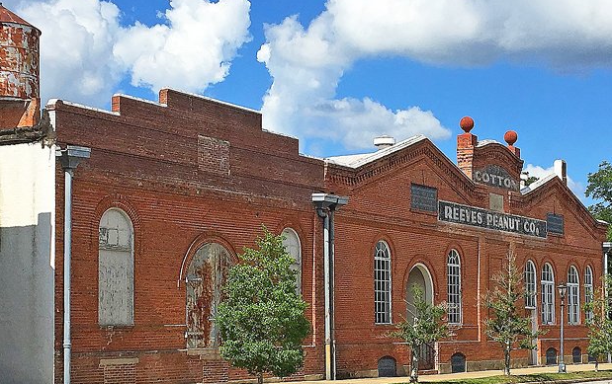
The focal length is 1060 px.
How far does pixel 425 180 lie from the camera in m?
35.9

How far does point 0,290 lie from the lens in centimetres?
2346

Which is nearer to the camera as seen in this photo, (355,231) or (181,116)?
(181,116)

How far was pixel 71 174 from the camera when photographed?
75.0ft

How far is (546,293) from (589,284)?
4901 millimetres

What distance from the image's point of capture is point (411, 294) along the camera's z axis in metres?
36.0

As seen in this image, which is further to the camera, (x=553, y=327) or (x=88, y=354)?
(x=553, y=327)

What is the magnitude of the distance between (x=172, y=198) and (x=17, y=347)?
5157 mm

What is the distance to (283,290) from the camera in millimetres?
22830

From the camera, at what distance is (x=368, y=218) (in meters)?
32.7

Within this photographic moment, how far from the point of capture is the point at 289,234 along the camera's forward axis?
29.7m

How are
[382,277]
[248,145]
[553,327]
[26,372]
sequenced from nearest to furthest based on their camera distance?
[26,372]
[248,145]
[382,277]
[553,327]

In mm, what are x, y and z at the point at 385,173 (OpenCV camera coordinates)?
(2518, -598, 33775)

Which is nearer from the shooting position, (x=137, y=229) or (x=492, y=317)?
(x=137, y=229)

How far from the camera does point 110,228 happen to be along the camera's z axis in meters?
24.2

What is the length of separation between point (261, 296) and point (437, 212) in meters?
14.8

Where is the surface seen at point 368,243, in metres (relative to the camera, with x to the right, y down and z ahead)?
(1.92, 1.58, 32.60)

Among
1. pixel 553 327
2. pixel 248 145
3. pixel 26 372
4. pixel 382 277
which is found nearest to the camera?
pixel 26 372

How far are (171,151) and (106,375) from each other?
564cm

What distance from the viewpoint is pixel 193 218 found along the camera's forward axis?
26.2 meters

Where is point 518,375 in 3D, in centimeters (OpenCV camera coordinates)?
(690, 597, 3436)

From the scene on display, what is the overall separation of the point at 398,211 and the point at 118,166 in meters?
12.5

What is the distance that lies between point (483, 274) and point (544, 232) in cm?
604
